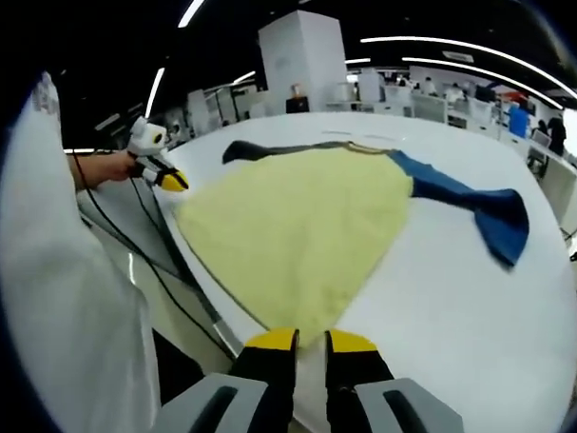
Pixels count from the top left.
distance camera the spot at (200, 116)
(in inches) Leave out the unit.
190.1

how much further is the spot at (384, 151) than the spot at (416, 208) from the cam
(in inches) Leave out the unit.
7.1

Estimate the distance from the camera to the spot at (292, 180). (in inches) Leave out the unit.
11.9

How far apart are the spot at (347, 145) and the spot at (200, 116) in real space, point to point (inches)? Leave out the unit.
227.3

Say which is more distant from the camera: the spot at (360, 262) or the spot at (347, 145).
spot at (347, 145)

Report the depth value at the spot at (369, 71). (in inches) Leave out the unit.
76.3

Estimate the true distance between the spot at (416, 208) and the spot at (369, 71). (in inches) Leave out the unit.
105.2

